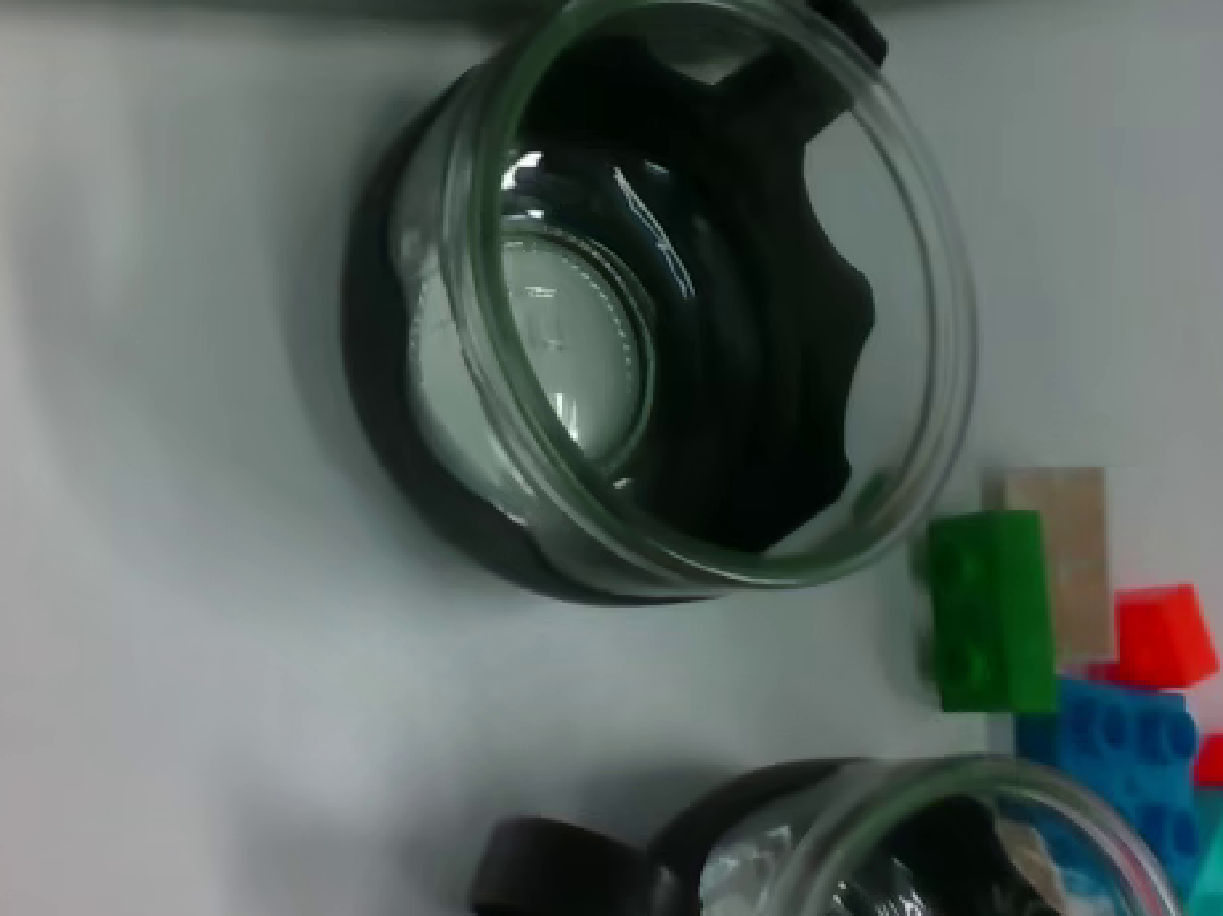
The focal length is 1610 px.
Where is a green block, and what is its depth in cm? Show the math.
Location: (993, 643)
Edges: (983, 513), (998, 709)
Size in pixels = √((998 - 983)² + (709 - 513)²) = 197 px
Physical size ≈ 3.0 cm
Distance from the camera = focal length × physical size / size in pixels = 1610 × 3.0 / 197 = 24.5 cm
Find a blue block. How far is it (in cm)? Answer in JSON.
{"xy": [1118, 742], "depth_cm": 26.3}
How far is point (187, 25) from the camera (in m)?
0.21
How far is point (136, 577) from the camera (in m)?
0.19
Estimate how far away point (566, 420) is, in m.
0.23
